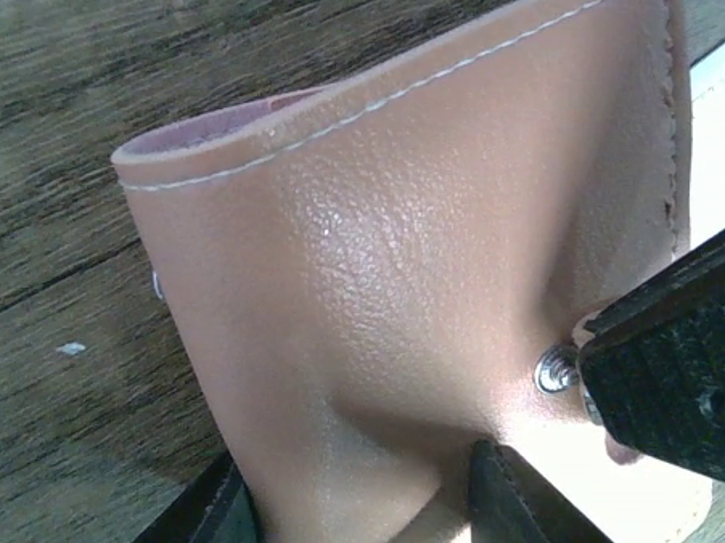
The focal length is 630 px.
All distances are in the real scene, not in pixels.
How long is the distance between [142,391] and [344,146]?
4.6 cm

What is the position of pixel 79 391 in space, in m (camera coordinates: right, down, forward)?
(-0.037, 0.016, 0.083)

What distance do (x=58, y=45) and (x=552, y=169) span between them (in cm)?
6.1

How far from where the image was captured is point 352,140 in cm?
6.7

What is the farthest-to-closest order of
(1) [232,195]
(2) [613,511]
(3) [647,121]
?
(2) [613,511]
(3) [647,121]
(1) [232,195]

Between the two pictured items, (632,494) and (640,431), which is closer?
(640,431)

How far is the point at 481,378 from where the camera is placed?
3.48 inches

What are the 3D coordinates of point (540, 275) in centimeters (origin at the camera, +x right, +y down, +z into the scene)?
(2.4, 0.1, 8.6)

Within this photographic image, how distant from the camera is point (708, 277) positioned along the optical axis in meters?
0.067

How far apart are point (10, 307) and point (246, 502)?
0.038 meters

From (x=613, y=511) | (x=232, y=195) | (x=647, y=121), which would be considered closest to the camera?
(x=232, y=195)

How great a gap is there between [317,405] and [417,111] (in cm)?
3.7

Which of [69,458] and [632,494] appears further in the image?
[632,494]

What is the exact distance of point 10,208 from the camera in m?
0.073

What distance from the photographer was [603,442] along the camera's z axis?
4.19 inches

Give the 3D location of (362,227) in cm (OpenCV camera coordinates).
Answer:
(0.0, -0.5, 7.1)

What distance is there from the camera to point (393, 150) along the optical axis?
0.069 m

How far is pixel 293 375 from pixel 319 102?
0.105 feet

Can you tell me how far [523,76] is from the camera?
7.4 cm

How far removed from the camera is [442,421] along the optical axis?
8.8 centimetres

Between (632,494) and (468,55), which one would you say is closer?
(468,55)

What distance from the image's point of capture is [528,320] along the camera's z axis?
8.8cm
